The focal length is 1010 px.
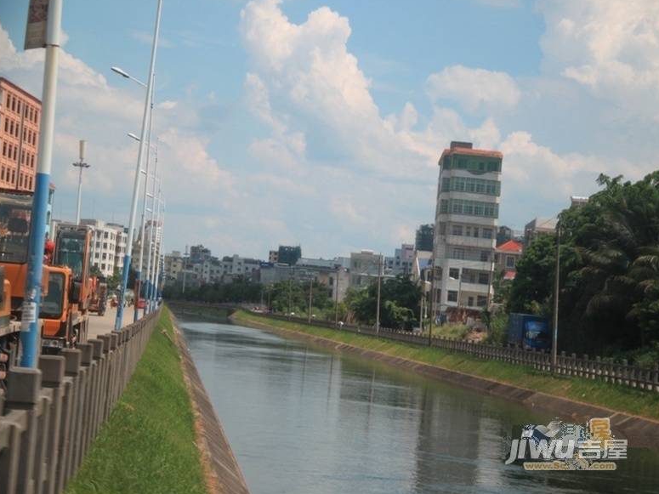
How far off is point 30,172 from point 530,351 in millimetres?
39266

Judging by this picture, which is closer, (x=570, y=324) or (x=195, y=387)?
(x=195, y=387)

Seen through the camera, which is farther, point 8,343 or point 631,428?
point 631,428

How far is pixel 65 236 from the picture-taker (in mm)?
30094

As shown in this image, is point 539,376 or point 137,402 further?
point 539,376

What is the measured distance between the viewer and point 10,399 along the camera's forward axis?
7071 mm

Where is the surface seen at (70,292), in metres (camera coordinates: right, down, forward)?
(-6.40, 1.11, 24.91)

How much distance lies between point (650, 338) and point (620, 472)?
76.0ft

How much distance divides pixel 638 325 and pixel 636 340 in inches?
180

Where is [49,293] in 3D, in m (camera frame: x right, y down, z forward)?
(-6.91, 1.15, 24.92)

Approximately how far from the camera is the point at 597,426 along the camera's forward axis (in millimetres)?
35569

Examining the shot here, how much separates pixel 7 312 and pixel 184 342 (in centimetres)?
5986

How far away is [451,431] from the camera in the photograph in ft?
113

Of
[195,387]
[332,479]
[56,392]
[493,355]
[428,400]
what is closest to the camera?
[56,392]

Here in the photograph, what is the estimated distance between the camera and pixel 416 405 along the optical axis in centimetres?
4324

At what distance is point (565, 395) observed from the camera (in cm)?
4466

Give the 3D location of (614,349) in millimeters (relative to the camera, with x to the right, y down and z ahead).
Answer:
(15670, 5660, 55584)

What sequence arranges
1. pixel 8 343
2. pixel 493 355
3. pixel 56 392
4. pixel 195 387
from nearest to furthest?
pixel 56 392 → pixel 8 343 → pixel 195 387 → pixel 493 355

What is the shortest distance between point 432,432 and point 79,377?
24963mm

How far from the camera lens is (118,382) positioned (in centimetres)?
1788

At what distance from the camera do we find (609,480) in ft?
82.3

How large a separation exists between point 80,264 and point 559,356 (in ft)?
94.8

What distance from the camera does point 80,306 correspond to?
91.9ft
